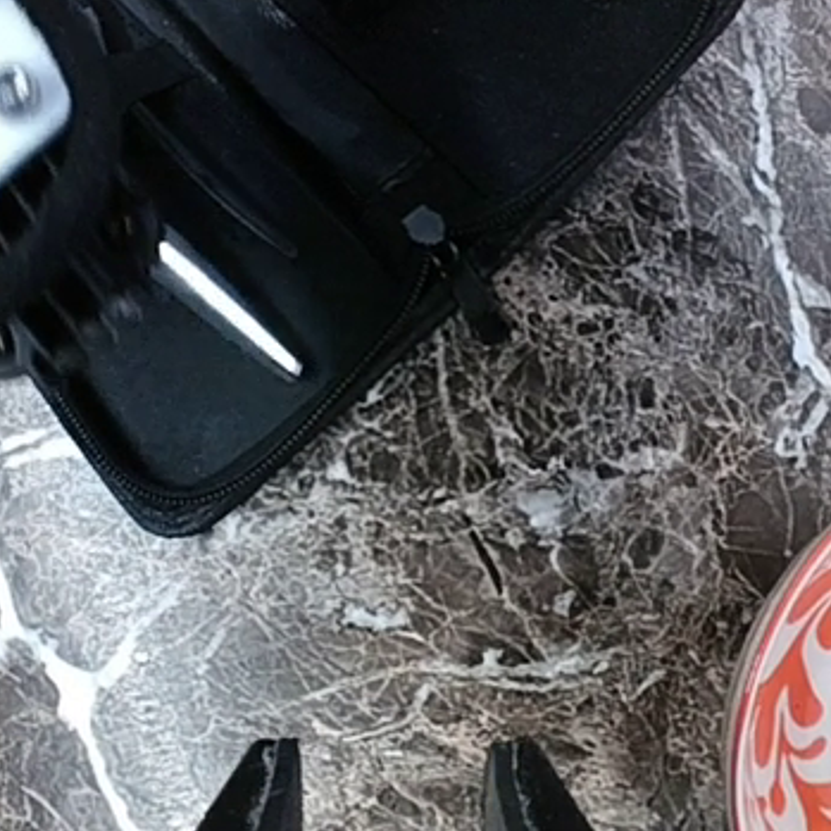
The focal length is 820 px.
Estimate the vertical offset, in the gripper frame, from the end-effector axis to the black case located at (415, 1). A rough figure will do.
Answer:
For the arm to point straight at the black case located at (415, 1), its up/down shift in the gripper frame is 9 cm up.
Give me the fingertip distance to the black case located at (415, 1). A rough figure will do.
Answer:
The fingertips are 18 cm from the black case located at (415, 1).
